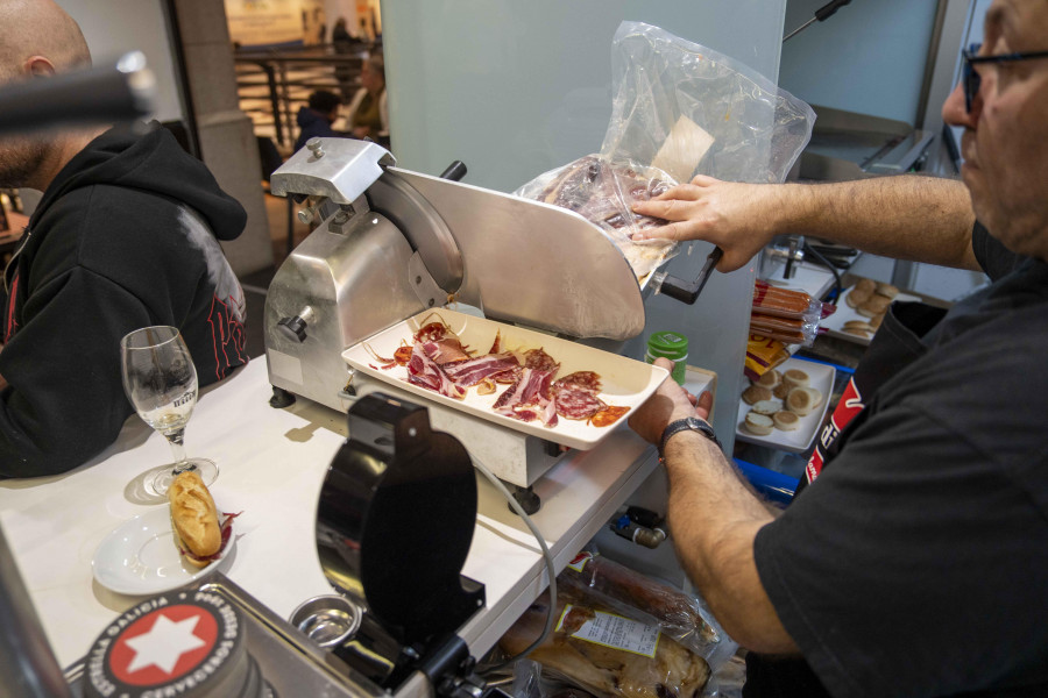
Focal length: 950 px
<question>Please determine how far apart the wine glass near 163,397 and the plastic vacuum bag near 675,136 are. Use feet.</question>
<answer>2.5</answer>
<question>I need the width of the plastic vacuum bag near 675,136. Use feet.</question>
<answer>0.8</answer>
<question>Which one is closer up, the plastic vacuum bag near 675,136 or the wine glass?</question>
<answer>wine glass</answer>
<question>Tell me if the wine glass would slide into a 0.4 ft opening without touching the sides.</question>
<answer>yep</answer>
